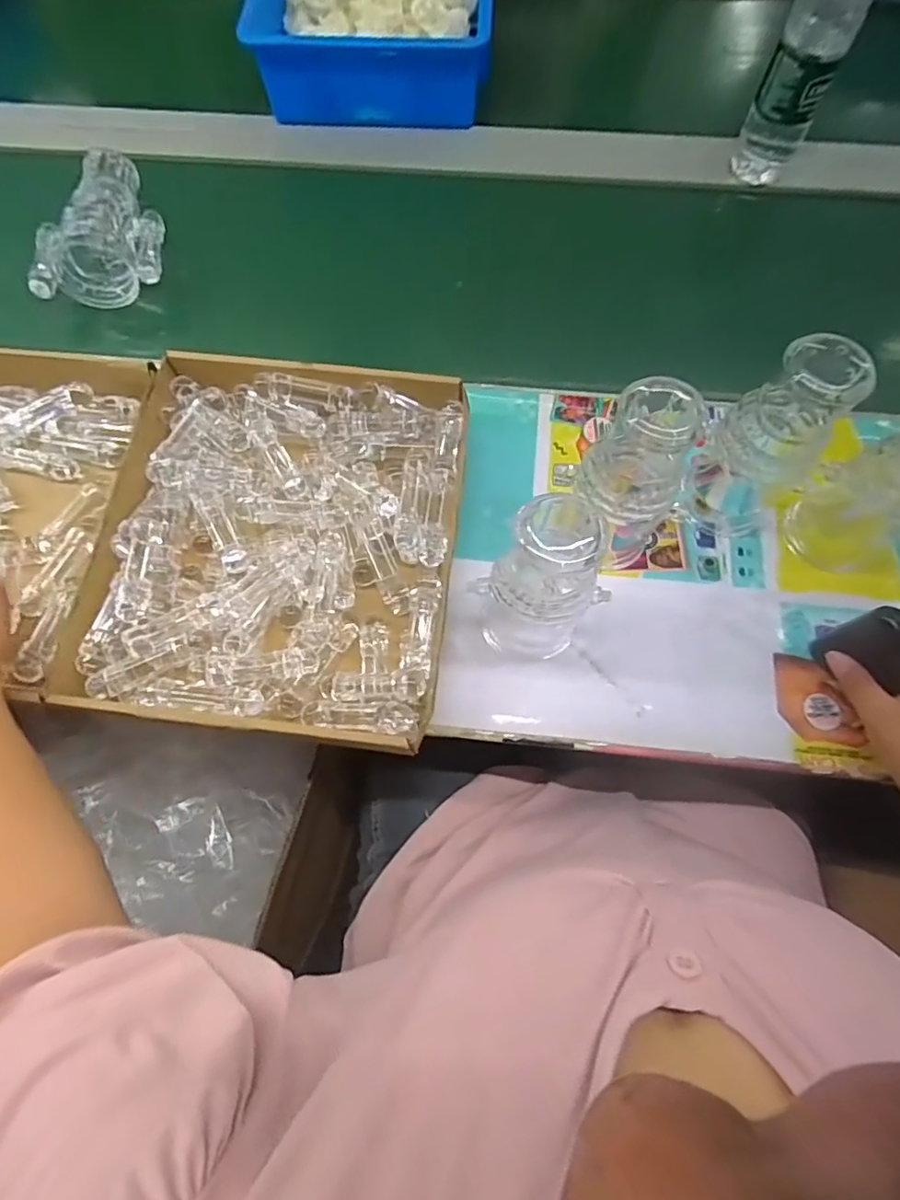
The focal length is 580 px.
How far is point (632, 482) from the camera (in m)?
0.399
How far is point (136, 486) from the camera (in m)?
0.456
